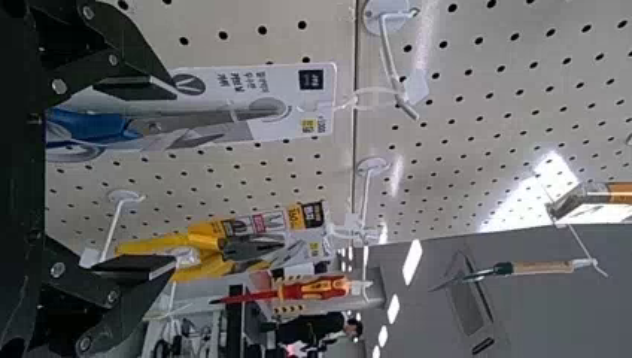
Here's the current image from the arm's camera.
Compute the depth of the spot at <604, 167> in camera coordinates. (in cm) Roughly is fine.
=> 42 centimetres
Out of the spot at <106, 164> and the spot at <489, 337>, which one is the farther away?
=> the spot at <489, 337>
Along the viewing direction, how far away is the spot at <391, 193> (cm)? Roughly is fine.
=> 42 centimetres
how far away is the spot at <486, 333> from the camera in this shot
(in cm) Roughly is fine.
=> 249 centimetres
